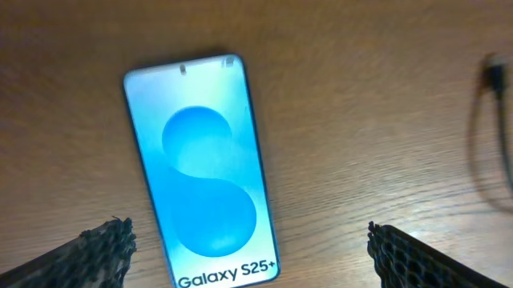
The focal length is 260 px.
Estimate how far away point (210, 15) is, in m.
0.166
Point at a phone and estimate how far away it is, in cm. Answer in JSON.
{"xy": [189, 101], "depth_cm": 16.3}
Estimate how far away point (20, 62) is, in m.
0.158
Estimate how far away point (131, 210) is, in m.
0.178
